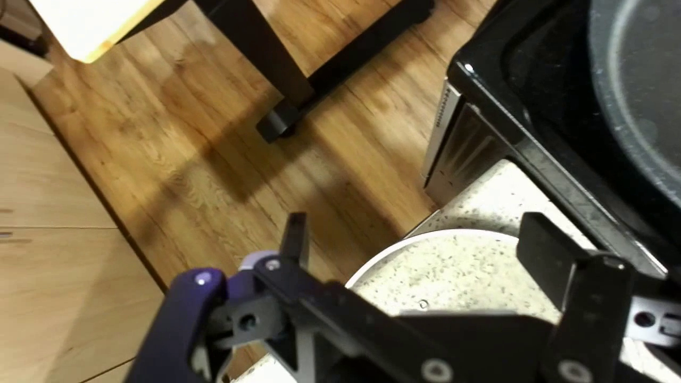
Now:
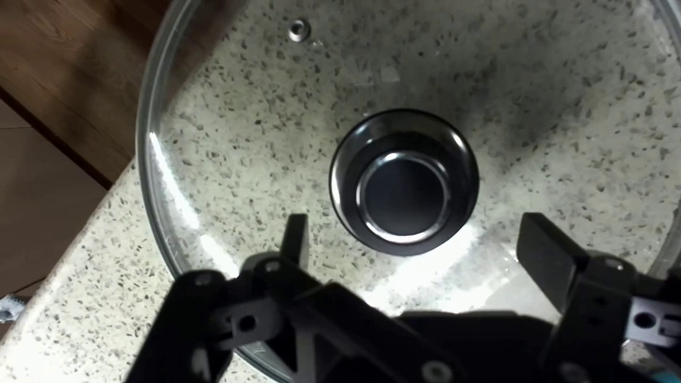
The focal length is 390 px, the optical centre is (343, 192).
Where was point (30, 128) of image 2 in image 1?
[116, 229]
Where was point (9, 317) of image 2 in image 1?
out of view
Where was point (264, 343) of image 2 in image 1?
on the gripper
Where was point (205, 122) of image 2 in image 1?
hidden
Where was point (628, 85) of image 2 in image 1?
hidden
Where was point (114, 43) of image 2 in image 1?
[201, 172]
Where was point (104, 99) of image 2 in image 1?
[180, 213]
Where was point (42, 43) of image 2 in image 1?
[145, 163]
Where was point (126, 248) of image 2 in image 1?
out of view
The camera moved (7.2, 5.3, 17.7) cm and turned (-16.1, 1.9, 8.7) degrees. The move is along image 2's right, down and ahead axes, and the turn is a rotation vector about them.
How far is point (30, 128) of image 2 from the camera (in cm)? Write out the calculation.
Match in image 1: (116, 229)
Lens distortion: small
With the camera's turn undone = (116, 229) rotated by (16.1, -1.9, -8.7) degrees = (98, 155)
Shift in x = 98 − 30 = 68 px
Pixels from centre = 98 − 343 = -245 px
Depth = (focal length × move right − pixels from centre × move ahead) ÷ shift = (390 × 7.2 − (-245) × 17.7) ÷ 68 = (2808 − (-4336.5)) ÷ 68 = 7144.5 ÷ 68 = 105.1 cm
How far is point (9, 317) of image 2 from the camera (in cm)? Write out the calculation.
Match in image 1: out of view, so can't triangulate
Depth by eye ≈ 33.9 cm
